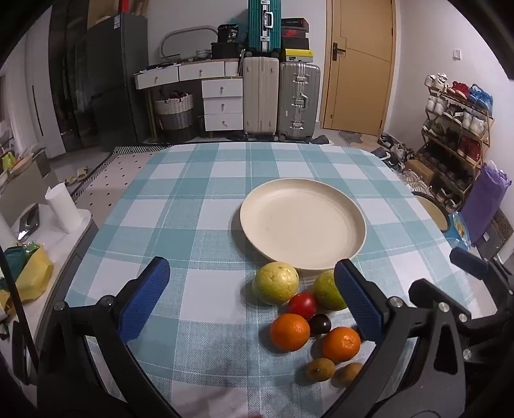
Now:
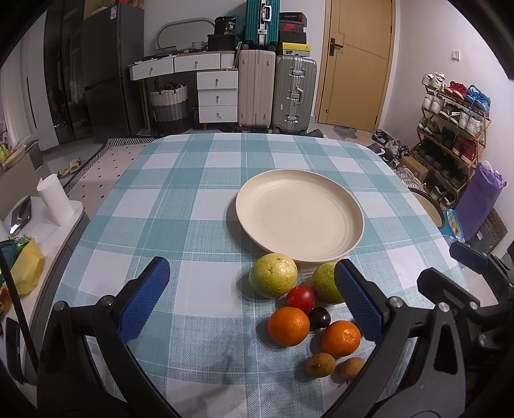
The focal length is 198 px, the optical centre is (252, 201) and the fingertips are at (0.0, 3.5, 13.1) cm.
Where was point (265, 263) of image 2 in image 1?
[267, 272]
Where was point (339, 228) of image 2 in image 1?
[342, 235]
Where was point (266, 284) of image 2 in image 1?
[267, 292]
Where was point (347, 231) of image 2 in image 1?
[349, 239]
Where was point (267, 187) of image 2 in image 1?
[271, 196]
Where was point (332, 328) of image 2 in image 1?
[332, 333]
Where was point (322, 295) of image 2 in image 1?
[322, 301]
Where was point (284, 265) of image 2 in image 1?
[285, 274]
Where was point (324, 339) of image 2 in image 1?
[325, 344]
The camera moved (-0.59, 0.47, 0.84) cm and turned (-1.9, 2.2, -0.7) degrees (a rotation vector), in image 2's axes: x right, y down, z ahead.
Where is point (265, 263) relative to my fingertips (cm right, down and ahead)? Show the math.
In image 1: (267, 272)
Lens distortion: small
With the camera's turn undone = (267, 272) rotated by (1.9, -2.2, 0.7) degrees = (258, 265)
Parallax in x = 258 - 265 = -7 px, too small to triangulate
Estimated depth ≈ 20.2 cm
Right of the camera ≈ 1.4 cm
Down from the camera ≈ 6.6 cm
From the fingertips = (right, down, depth) - fingertips = (1.4, 6.6, 20.2) - (0.0, 3.5, 13.1) = (1.4, 3.1, 7.1) cm
Between the fingers? no
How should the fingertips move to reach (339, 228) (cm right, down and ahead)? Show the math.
In image 1: (342, 235)
Lens distortion: small
With the camera's turn undone = (342, 235) rotated by (1.9, -2.2, 0.7) degrees = (332, 229)
Parallax in x = 332 - 339 = -7 px, too small to triangulate
Estimated depth ≈ 28.9 cm
Right of the camera ≈ 13.8 cm
Down from the camera ≈ 4.2 cm
From the fingertips = (right, down, depth) - fingertips = (13.8, 4.2, 28.9) - (0.0, 3.5, 13.1) = (13.8, 0.7, 15.8) cm
Between the fingers? no
